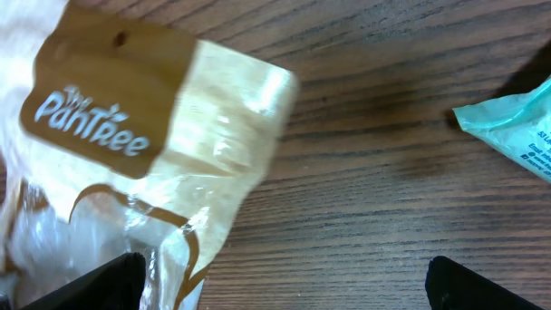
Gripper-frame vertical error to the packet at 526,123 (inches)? up: 1.8 inches
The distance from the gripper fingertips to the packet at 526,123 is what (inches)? 3.4 inches
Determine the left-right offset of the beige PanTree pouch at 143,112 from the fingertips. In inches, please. left: 2.7 inches
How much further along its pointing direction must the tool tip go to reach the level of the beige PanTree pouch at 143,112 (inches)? 2.5 inches
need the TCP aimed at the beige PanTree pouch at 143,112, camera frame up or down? up
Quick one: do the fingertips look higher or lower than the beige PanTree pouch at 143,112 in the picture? lower
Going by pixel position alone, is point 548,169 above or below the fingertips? above
